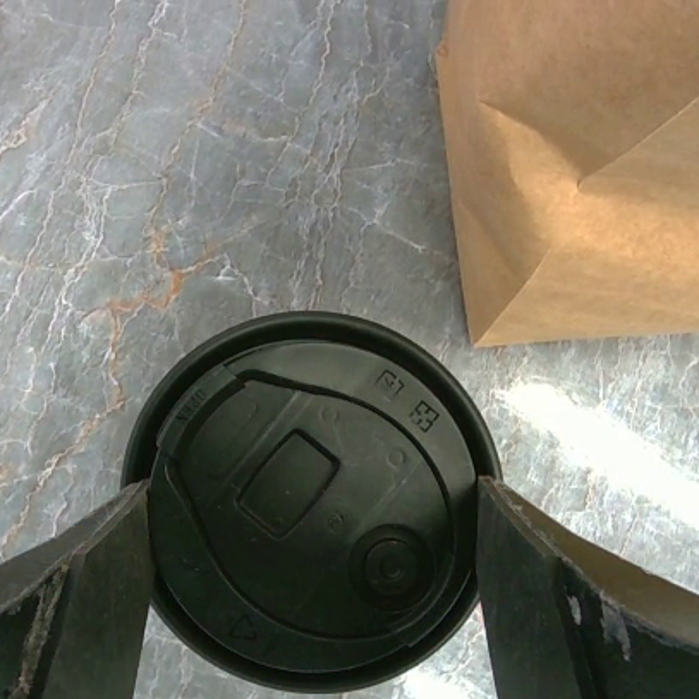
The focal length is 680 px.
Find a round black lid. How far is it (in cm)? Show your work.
Position in the image: (308, 490)
Edges: (273, 686), (338, 314)
Apparent span = √((338 - 273)² + (686 - 314)²) = 378 px
True span ≈ 8.4 cm
Distance = focal length × true span / apparent span = 680 × 8.4 / 378 = 15.1 cm
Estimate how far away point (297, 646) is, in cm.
14.4
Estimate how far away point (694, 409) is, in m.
0.253
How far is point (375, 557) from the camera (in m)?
0.143
